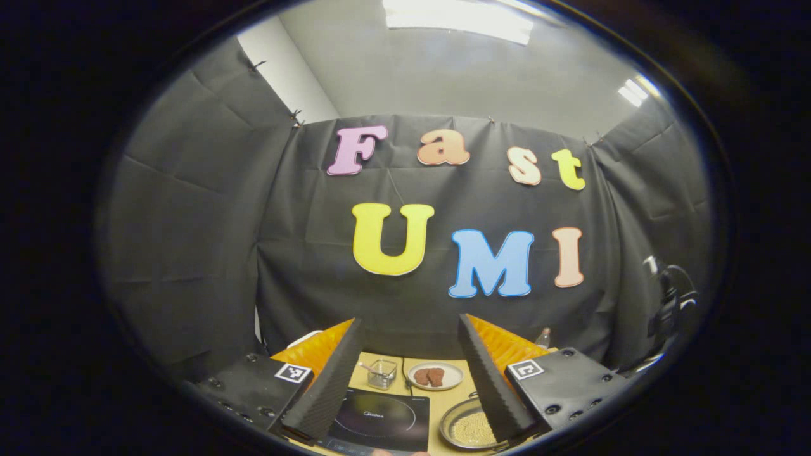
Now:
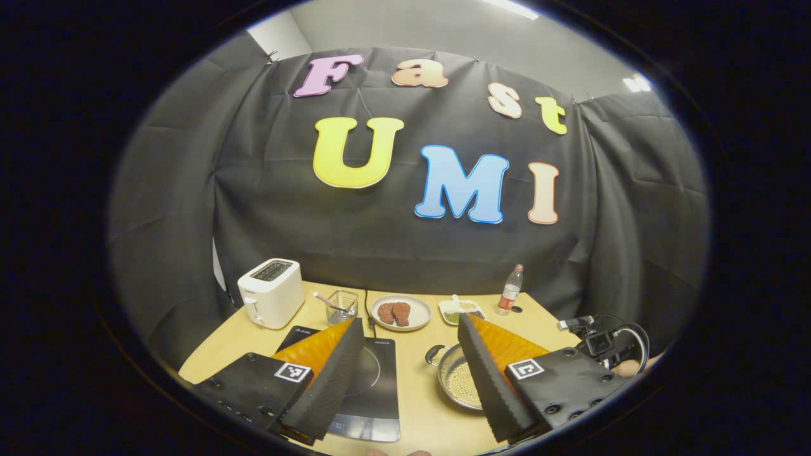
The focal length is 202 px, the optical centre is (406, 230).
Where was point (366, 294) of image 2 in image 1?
[403, 361]
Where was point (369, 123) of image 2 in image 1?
[402, 210]
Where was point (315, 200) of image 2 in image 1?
[356, 282]
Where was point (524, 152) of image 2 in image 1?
[547, 220]
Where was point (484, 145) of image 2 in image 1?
[509, 221]
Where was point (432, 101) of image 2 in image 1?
[457, 180]
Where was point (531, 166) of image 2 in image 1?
[555, 233]
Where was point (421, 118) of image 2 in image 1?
[449, 200]
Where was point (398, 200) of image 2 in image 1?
[433, 283]
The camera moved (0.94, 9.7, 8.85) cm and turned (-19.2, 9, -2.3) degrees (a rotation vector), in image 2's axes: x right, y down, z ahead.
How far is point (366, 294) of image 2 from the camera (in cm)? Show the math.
Same point in image 1: (403, 361)
Lens distortion: too large to triangulate
Depth: about 77.3 cm
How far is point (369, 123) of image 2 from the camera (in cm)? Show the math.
Same point in image 1: (402, 210)
Lens distortion: too large to triangulate
Depth: about 68.0 cm
